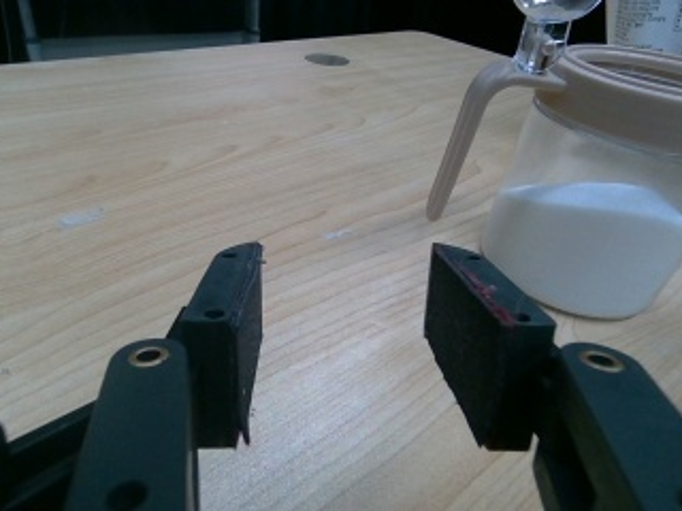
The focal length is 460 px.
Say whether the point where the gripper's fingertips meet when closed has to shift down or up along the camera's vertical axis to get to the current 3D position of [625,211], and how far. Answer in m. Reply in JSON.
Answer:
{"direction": "up", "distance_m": 0.024}

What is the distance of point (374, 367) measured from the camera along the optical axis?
169mm

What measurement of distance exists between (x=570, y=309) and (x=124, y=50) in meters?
1.633

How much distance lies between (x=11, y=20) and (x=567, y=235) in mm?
1610

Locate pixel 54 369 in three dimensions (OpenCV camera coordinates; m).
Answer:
(-0.096, 0.038, 0.147)

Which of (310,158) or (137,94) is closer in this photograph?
(310,158)

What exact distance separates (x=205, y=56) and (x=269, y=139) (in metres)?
0.210

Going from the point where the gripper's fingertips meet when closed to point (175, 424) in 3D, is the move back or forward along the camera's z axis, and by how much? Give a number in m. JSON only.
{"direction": "back", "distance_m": 0.059}

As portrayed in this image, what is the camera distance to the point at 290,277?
7.96 inches

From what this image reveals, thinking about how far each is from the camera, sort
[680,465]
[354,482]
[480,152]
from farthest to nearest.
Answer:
[480,152] > [354,482] > [680,465]

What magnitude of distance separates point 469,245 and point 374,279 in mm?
63

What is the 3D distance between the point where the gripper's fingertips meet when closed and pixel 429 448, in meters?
0.067

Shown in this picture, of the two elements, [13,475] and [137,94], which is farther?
[137,94]

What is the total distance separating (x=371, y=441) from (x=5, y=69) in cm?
42.5

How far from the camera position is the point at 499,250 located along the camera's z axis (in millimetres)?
219

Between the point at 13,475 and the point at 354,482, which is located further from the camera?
the point at 354,482

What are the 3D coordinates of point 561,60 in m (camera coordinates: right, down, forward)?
(0.080, -0.071, 0.175)

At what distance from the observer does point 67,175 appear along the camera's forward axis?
244 mm

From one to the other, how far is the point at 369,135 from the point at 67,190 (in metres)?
0.207

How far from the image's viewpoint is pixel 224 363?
0.075m

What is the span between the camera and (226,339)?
7.4 cm

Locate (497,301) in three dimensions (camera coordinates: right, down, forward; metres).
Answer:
(0.026, 0.008, 0.080)

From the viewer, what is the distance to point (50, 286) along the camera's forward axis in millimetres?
177

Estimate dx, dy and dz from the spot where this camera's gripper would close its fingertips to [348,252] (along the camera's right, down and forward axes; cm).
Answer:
(0.3, -0.9, 11.0)

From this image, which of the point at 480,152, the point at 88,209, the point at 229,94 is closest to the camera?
the point at 88,209

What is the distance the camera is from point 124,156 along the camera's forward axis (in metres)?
0.270

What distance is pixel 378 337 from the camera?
181 millimetres
